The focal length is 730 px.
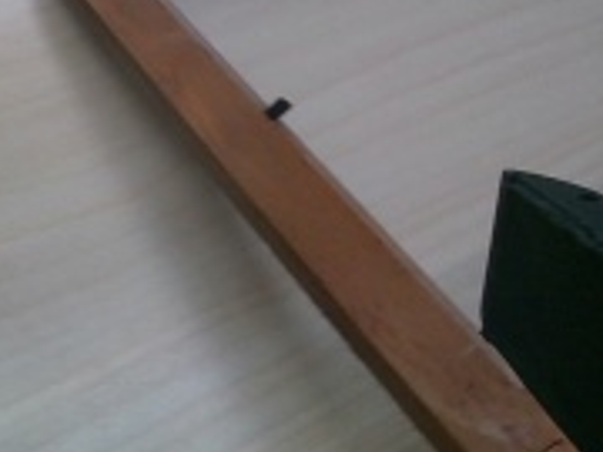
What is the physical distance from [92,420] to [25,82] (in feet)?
0.315

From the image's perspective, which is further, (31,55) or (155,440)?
(31,55)

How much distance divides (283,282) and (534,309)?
0.100m

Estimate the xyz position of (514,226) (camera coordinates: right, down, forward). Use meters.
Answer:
(0.026, 0.000, 0.097)

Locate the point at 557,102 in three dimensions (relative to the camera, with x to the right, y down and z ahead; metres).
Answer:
(0.080, -0.040, 0.250)

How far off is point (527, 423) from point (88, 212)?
0.356 ft

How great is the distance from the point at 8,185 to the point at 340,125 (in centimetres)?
9.8

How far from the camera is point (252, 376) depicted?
0.573ft

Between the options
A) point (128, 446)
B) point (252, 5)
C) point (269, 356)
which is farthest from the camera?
point (252, 5)

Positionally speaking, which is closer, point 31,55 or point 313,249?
point 313,249

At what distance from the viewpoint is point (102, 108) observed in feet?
0.646

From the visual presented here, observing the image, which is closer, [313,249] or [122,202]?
[313,249]

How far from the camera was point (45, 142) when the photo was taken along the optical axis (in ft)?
0.612

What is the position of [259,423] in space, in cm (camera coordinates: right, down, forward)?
(-1.0, 4.5, 17.0)

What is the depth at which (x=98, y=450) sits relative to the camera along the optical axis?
15.6 centimetres

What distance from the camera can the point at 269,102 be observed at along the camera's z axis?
21.5cm

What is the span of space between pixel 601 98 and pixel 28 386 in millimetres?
202

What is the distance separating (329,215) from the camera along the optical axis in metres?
0.170

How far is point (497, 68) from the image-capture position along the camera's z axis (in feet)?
0.821

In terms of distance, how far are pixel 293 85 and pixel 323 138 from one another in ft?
0.067

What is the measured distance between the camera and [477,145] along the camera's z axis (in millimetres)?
231

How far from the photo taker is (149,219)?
0.609 feet

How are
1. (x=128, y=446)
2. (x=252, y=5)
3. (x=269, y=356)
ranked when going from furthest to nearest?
(x=252, y=5)
(x=269, y=356)
(x=128, y=446)
